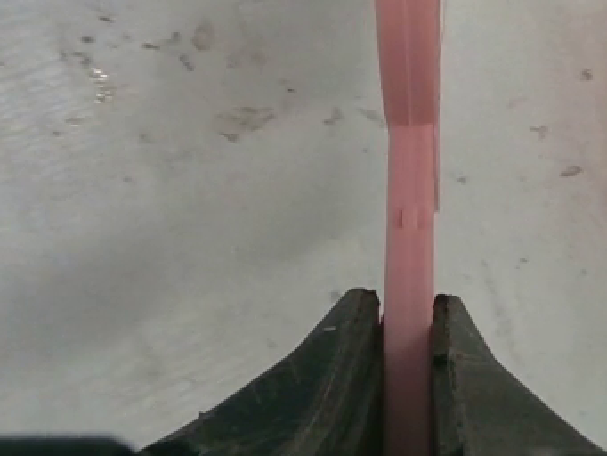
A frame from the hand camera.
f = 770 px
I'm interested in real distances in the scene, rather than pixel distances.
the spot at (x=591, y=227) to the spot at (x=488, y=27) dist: 4.0 inches.
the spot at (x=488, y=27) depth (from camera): 12.4 inches.
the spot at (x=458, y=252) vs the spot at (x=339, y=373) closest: The spot at (x=339, y=373).
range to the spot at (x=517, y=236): 12.7 inches.
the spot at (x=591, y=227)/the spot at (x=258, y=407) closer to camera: The spot at (x=258, y=407).
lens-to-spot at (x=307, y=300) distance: 11.6 inches.
